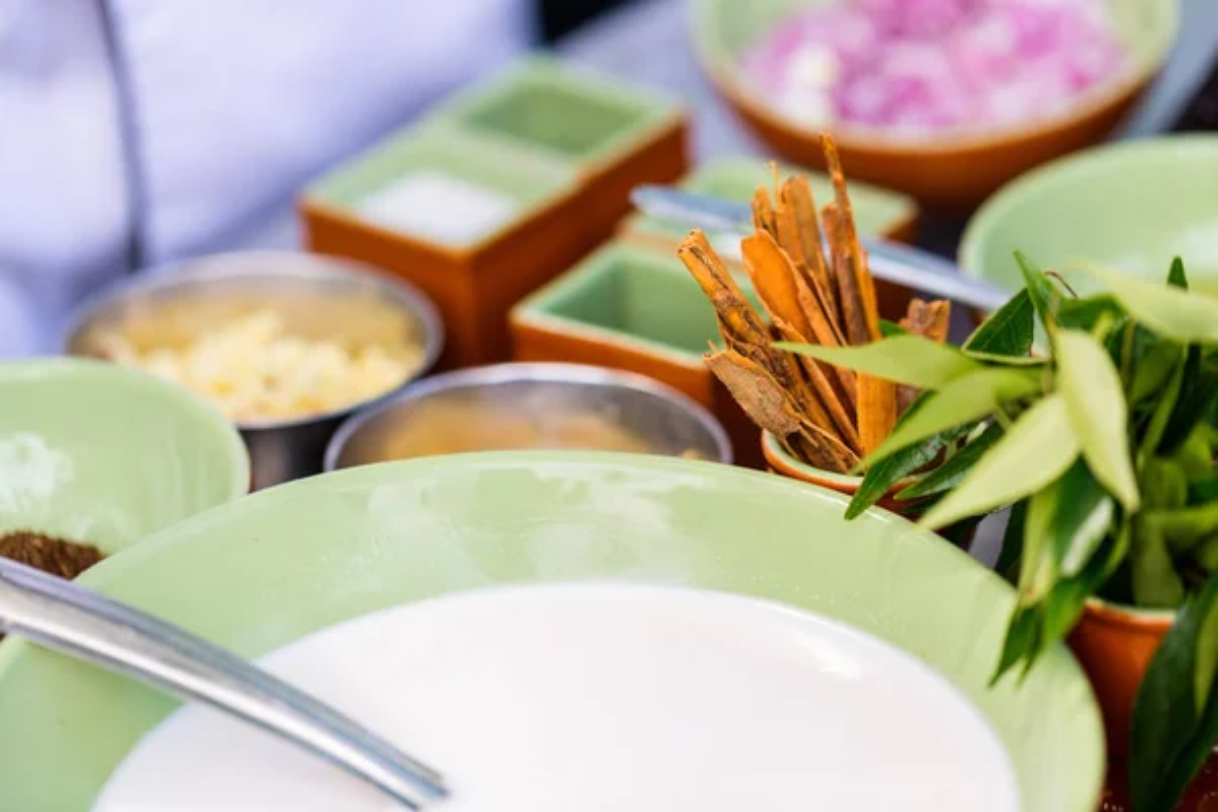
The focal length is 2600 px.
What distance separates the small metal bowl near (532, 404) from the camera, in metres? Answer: It's roughly 0.757m from the lens.
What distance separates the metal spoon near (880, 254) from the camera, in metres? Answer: It's roughly 0.701m from the lens.
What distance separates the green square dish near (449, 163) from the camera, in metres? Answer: It's roughly 0.885m from the lens.
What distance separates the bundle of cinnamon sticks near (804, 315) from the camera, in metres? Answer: It's roughly 0.624m from the lens.
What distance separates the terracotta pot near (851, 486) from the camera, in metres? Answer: It's roughly 0.609m from the lens.
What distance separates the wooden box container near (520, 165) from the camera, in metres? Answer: It's roughly 0.877m from the lens.
